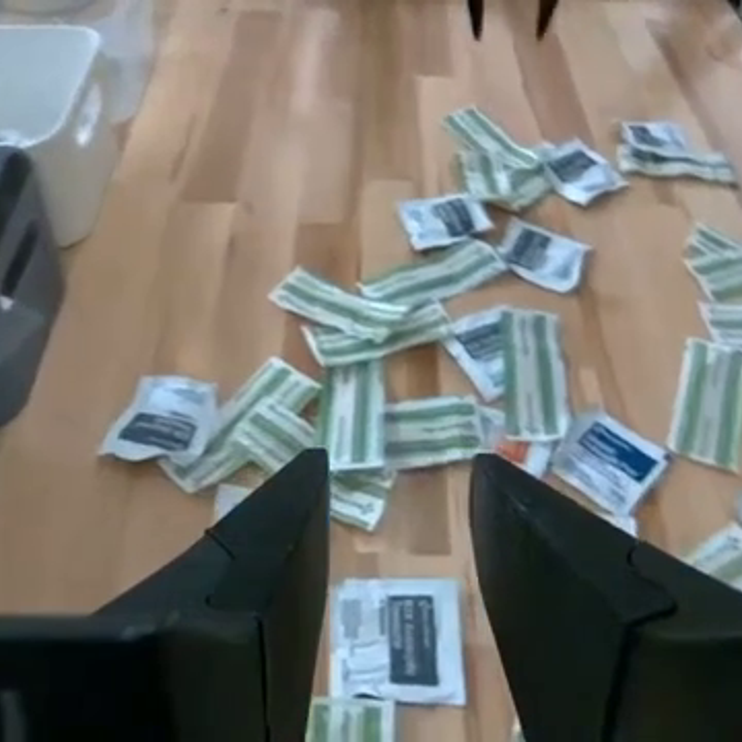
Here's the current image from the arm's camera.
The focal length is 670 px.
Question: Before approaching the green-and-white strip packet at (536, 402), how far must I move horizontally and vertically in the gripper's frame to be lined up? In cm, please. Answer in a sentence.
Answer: Move the gripper 8.8 cm to the right and 7.9 cm down.

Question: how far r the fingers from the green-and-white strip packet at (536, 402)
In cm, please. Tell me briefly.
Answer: About 26.1 cm straight-line.

